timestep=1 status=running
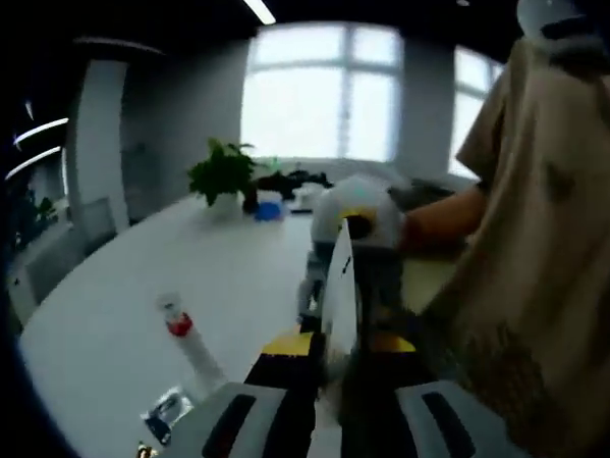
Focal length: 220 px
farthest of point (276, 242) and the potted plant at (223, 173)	The potted plant at (223, 173)
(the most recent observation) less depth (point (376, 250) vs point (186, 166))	Point (376, 250)
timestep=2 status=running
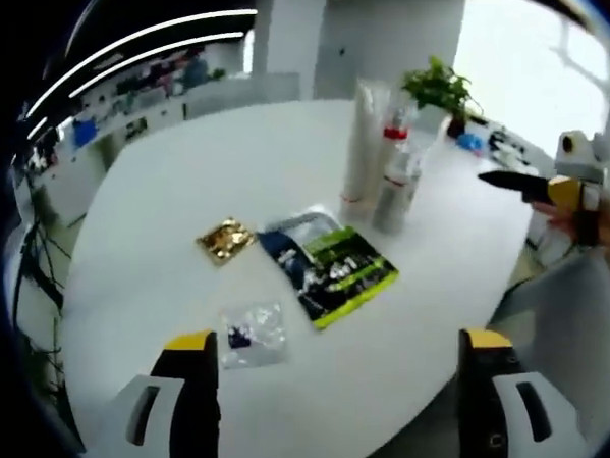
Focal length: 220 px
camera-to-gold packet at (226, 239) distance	0.3 metres
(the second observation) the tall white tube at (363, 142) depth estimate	0.2 metres
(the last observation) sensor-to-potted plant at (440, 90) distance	0.7 metres
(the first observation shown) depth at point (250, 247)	0.7 metres
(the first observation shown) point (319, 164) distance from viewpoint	2.2 metres
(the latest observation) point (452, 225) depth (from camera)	0.3 metres
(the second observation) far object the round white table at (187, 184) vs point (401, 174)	The round white table at (187, 184)
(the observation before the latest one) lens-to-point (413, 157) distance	1.9 metres
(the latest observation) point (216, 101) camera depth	1.0 metres
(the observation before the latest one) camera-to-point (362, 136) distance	2.0 metres
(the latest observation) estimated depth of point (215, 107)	1.1 metres
